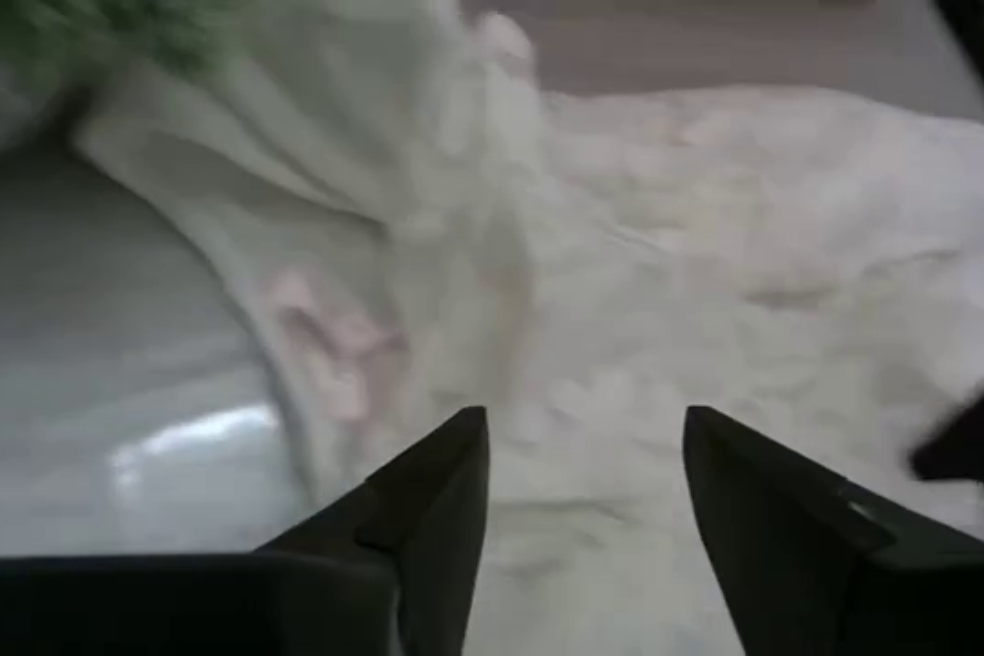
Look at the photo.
Q1. How much reach is still needed along the approach axis to get level with the white cloth at pixel (779, 237)?
A1. 0.154 m.

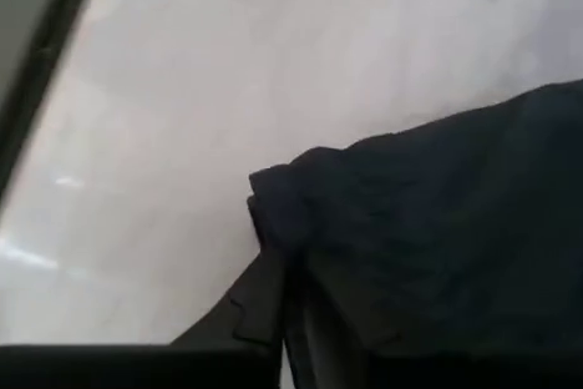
Q2. How much reach is still needed along the approach axis to get level with the black garment at pixel (476, 212)?
A2. 0.031 m.

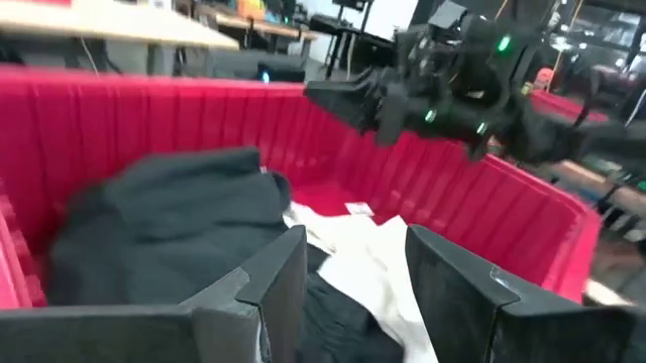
Q3. How much reach is still needed along the approach axis to get level with the white cloth at pixel (364, 268)?
A3. 0.197 m.

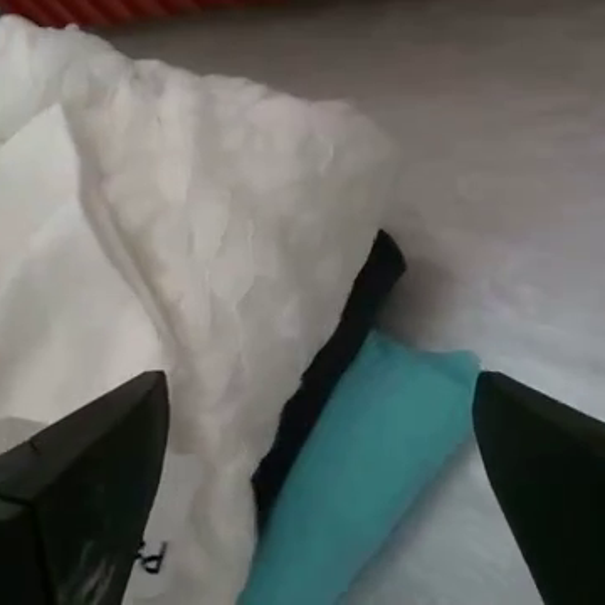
Q4. How much reach is still needed along the approach axis to get level with the white cloth at pixel (111, 220)?
A4. 0.054 m.

